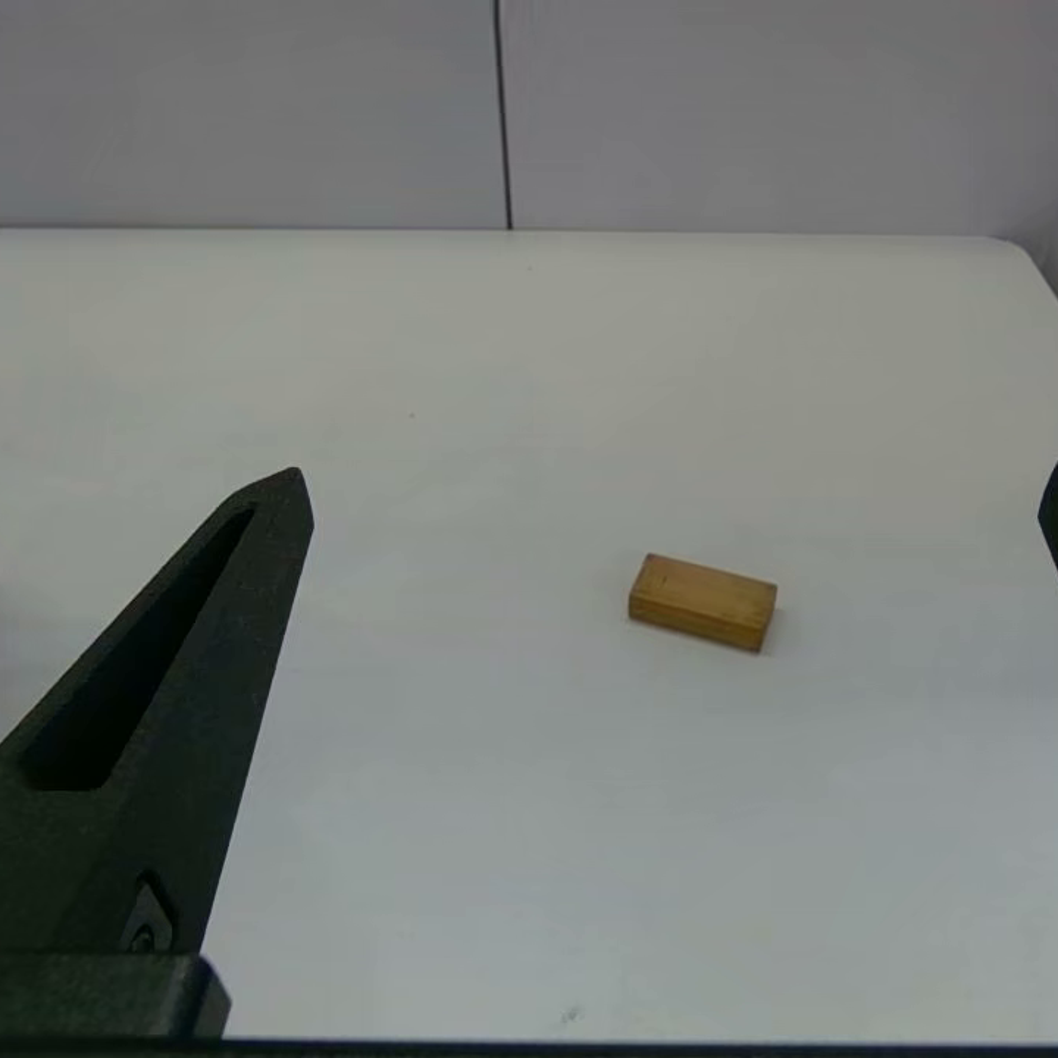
### how wide the slab at pixel (703, 603) is?
That'd be about 2.9 centimetres.

### Length of the slab at pixel (703, 603) (longest side)?
Looks like 5.6 centimetres.

